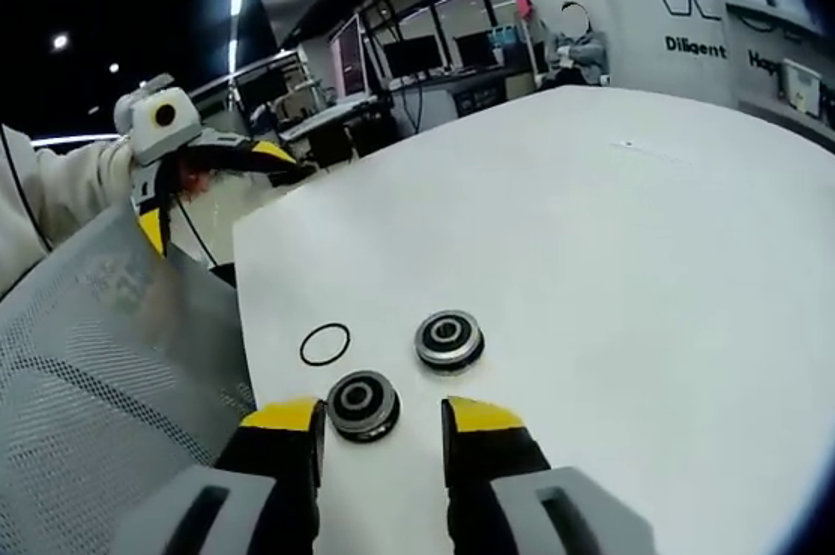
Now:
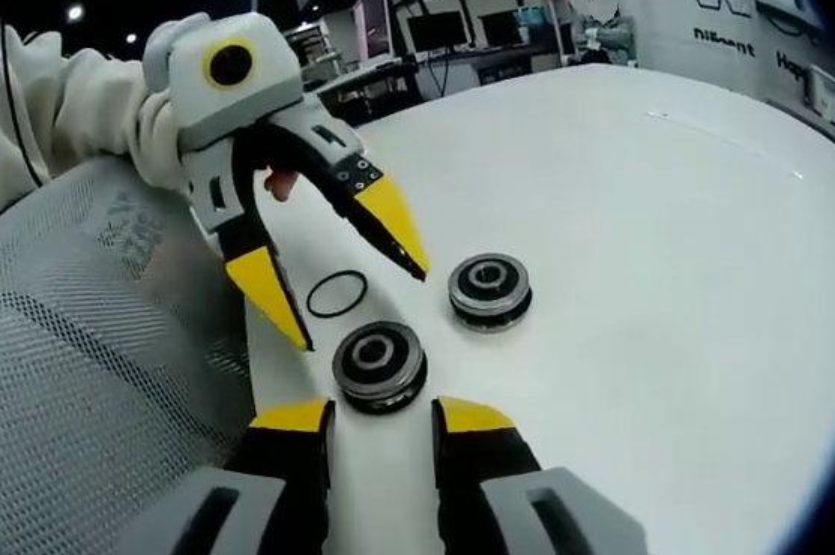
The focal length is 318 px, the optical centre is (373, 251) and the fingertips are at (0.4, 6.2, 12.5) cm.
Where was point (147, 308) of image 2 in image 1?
[157, 360]
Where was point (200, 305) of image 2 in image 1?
[202, 352]
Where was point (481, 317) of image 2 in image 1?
[443, 364]
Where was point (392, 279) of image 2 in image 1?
[371, 329]
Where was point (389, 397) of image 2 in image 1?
[371, 429]
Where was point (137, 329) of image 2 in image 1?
[152, 379]
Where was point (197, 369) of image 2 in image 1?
[205, 408]
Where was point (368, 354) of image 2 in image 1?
[353, 398]
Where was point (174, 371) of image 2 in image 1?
[187, 412]
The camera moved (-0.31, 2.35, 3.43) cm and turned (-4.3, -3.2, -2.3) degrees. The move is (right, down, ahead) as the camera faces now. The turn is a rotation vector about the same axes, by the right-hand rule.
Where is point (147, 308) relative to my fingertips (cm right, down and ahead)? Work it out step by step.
In image 1: (157, 360)
Lens distortion: too large to triangulate
Estimated depth ≈ 17.3 cm
Right of the camera ≈ -15.2 cm
Down from the camera ≈ 3.9 cm
Offset = (right, down, depth) - fingertips = (-15.2, 3.9, 17.3) - (0.4, 6.2, 12.5) = (-15.6, -2.3, 4.8) cm
Between the fingers? no
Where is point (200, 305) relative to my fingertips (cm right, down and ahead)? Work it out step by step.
In image 1: (202, 352)
Lens distortion: too large to triangulate
Estimated depth ≈ 22.8 cm
Right of the camera ≈ -14.0 cm
Down from the camera ≈ 4.4 cm
Offset = (right, down, depth) - fingertips = (-14.0, 4.4, 22.8) - (0.4, 6.2, 12.5) = (-14.4, -1.8, 10.3) cm
Between the fingers? no
